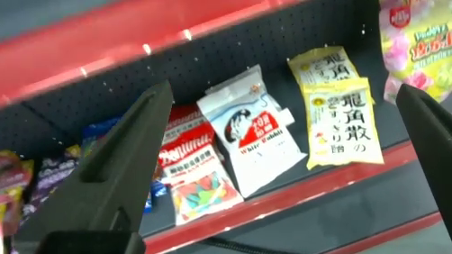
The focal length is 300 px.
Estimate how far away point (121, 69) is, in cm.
59.1
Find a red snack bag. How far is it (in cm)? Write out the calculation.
Position in the image: (203, 192)
Opposite edges: (178, 138), (210, 212)
Size in the image = sqrt((210 - 178)**2 + (212 - 138)**2) = 81 px
Real size ~ 15.6 cm
Depth = focal length * real size / size in the image = 300 * 15.6 / 81 = 57.8 cm
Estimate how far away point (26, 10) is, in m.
0.220
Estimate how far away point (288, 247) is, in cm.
83.2
